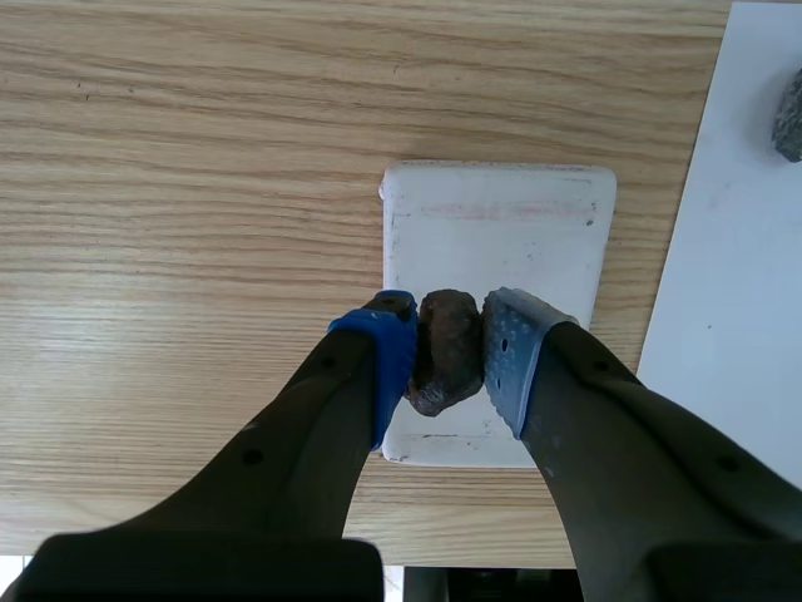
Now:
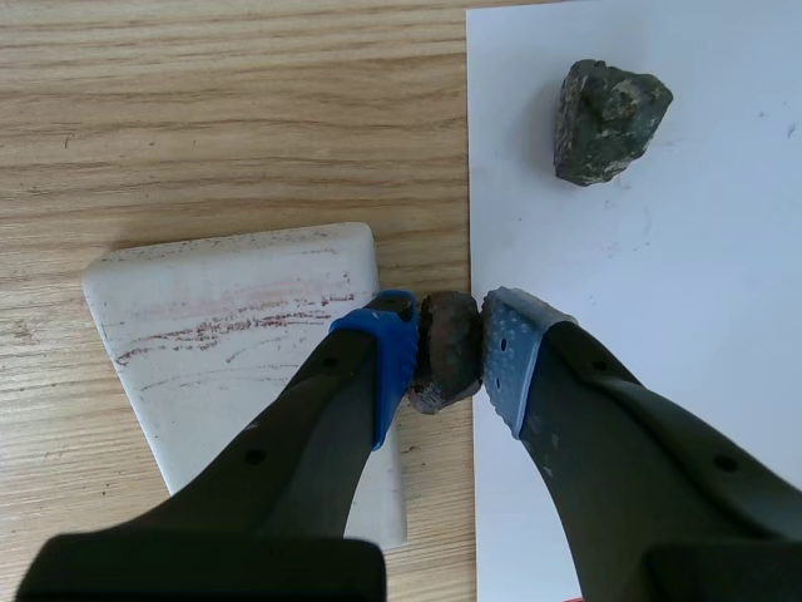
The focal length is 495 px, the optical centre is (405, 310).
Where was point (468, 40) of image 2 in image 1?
[726, 28]
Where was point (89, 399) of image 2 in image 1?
[334, 288]
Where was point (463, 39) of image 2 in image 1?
[722, 26]
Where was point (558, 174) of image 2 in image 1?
[777, 148]
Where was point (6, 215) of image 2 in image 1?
[331, 120]
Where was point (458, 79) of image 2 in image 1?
[708, 59]
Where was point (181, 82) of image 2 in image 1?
[495, 32]
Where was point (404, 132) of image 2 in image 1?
[653, 97]
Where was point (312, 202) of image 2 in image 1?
[565, 145]
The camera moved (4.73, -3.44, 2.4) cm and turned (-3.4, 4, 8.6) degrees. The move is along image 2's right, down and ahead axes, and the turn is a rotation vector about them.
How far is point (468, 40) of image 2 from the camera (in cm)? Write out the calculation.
Same point in image 1: (726, 28)
Lens distortion: small
With the camera's turn undone = (726, 28) rotated by (3.4, -4, -8.6) degrees = (643, -43)
Shift in x = 643 − 468 = 175 px
Pixels from centre = 643 − 405 = 238 px
Depth = (focal length × move right − pixels from centre × move ahead) / shift = (495 × 4.73 − 238 × 2.4) / 175 = (2341.35 − 571.2) / 175 = 1770.15 / 175 = 10.1 cm
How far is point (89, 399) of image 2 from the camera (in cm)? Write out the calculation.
Same point in image 1: (334, 288)
Lens distortion: small
With the camera's turn undone = (334, 288) rotated by (3.4, -4, -8.6) degrees = (293, 272)
Shift in x = 293 − 89 = 204 px
Pixels from centre = 293 − 405 = -112 px
Depth = (focal length × move right − pixels from centre × move ahead) / shift = (495 × 4.73 − (-112) × 2.4) / 204 = (2341.35 − (-268.8)) / 204 = 2610.15 / 204 = 12.8 cm
